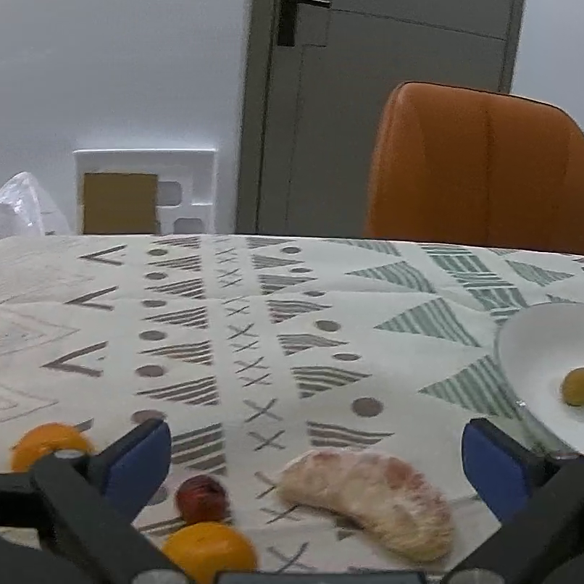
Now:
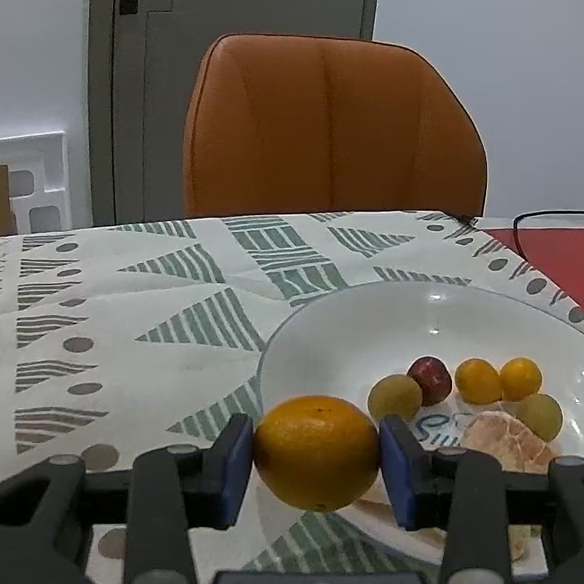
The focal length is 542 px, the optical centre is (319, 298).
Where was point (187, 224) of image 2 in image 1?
[390, 244]
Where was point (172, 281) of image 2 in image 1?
[392, 287]
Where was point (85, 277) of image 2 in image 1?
[317, 275]
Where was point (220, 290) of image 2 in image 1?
[434, 299]
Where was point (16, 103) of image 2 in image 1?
[170, 118]
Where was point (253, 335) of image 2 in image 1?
[466, 334]
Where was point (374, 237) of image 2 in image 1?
[542, 271]
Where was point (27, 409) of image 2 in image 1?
[302, 367]
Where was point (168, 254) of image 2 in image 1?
[383, 266]
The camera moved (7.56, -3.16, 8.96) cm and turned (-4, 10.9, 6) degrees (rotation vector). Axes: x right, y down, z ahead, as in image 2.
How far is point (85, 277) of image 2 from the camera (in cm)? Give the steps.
In image 1: (317, 275)
Lens distortion: too large to triangulate
Depth ≈ 36.1 cm
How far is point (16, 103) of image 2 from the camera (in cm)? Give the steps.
In image 1: (170, 118)
Lens distortion: too large to triangulate
Depth ≈ 132.0 cm
